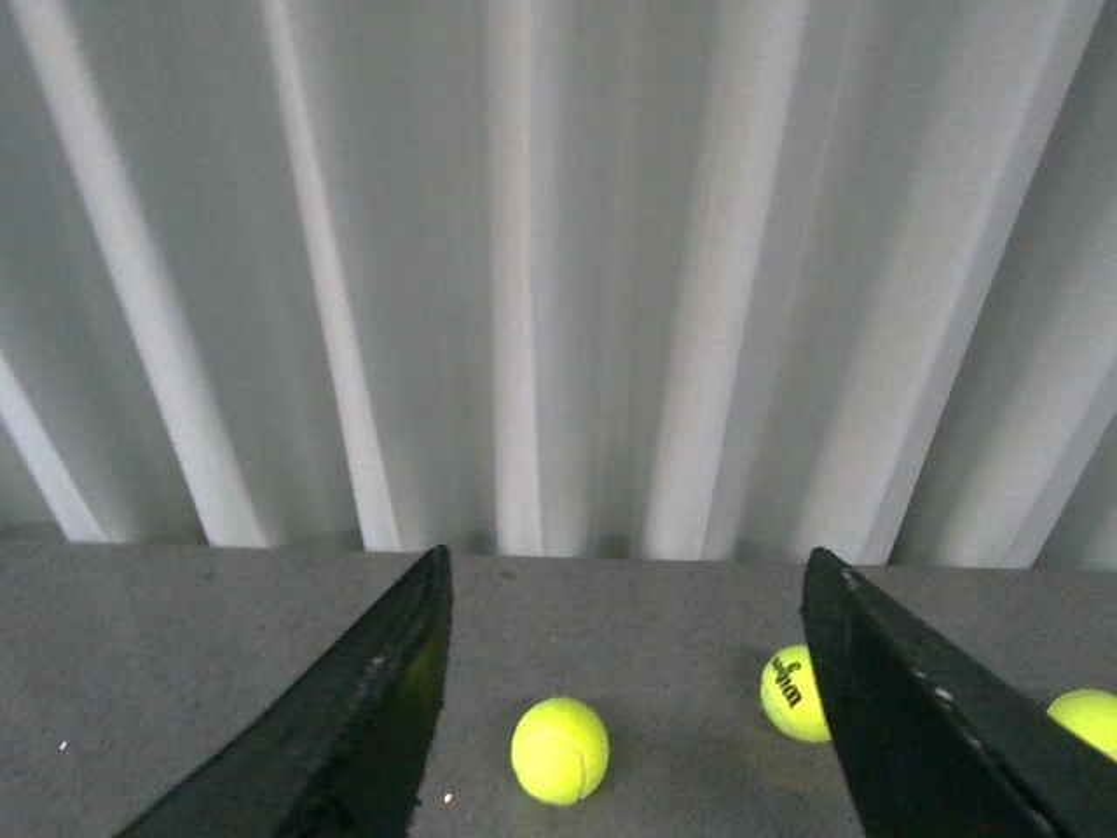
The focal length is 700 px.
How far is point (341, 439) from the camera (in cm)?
64.2
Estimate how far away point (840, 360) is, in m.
0.587
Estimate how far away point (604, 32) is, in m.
0.453
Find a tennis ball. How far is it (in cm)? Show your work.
Pixel: (561, 741)
Opposite edges: (512, 751), (608, 751)
Size in the image = 608 - 512 = 96 px
True size ≈ 6.4 cm
Depth = focal length × true size / size in the image = 700 × 6.4 / 96 = 46.7 cm
